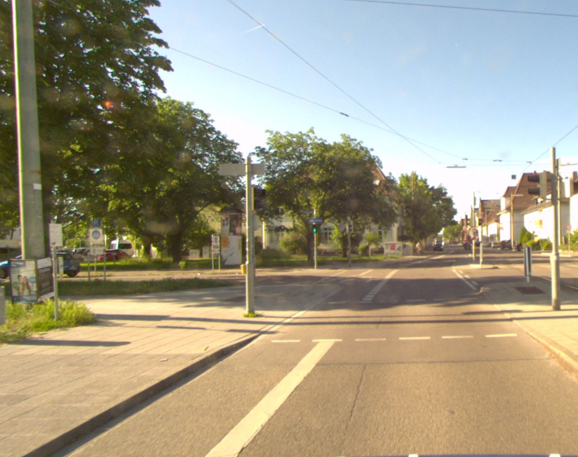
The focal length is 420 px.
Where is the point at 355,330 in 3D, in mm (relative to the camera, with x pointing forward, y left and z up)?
(7997, -1305, -1971)

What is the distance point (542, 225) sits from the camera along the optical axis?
209ft

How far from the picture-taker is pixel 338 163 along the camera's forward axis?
28.9 meters

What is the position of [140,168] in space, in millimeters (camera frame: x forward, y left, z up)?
(16612, 4698, 2009)

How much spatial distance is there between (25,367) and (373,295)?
851cm

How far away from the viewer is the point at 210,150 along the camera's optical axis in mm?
34055

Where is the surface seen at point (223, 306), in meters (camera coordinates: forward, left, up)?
(12.14, 1.57, -2.09)

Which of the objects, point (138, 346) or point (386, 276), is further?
point (386, 276)

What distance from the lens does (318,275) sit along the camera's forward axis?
22373 millimetres

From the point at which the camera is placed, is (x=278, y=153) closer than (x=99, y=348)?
No

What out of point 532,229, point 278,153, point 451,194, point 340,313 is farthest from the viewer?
point 532,229

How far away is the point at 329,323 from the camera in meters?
9.06

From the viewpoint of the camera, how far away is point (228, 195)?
34.1 m

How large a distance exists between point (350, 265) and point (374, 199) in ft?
18.2

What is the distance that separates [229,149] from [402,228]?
94.0 ft

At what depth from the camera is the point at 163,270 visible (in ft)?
102

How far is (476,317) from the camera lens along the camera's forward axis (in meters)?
8.14

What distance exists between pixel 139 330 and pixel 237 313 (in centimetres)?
221

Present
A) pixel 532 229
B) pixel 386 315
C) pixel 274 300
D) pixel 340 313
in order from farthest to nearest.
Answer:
pixel 532 229, pixel 274 300, pixel 340 313, pixel 386 315

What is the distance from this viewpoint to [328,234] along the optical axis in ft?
195

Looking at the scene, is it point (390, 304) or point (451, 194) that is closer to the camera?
point (390, 304)

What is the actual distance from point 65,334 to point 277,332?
3.69 meters

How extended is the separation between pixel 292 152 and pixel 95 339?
75.5ft
